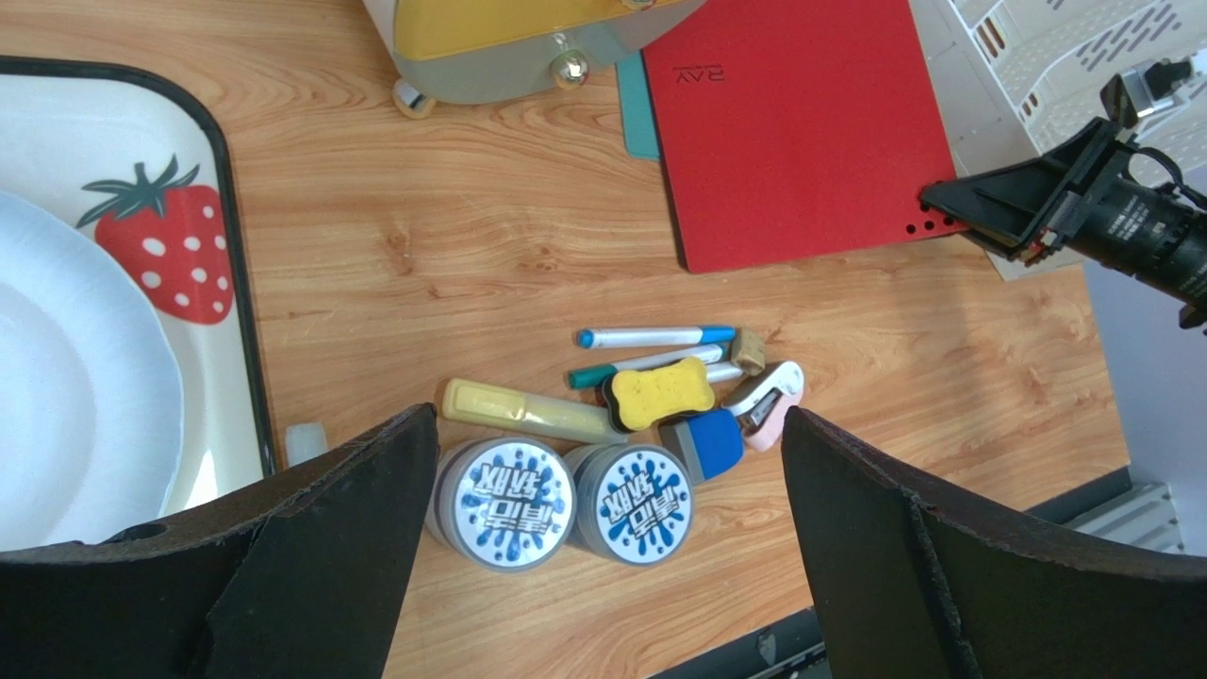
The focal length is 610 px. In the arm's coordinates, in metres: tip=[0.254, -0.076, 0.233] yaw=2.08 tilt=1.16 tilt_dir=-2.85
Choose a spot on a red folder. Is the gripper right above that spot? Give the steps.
Red folder: at (798, 119)
Where the gripper would land: (431, 457)
Offset right in the image ~ 0.258 m
Offset up in the image ~ 0.272 m
Image right, in the arm's axes = (cos(yaw), sin(yaw)) = (cos(2.08), sin(2.08)) = (-0.487, 0.873)
Image up, in the arm's axes = (-sin(yaw), cos(yaw)) = (-0.873, -0.487)
Move = offset right * image right + offset up * image up = 0.258 * (-0.487, 0.873) + 0.272 * (-0.873, -0.487) = (-0.363, 0.093) m
New position = tip + move = (0.254, -0.076) + (-0.363, 0.093) = (-0.109, 0.017) m
Length of the move = sqrt((-0.363)**2 + 0.093**2) = 0.375 m
Lined up (within 0.02 m)? 0.375 >= 0.02, so no
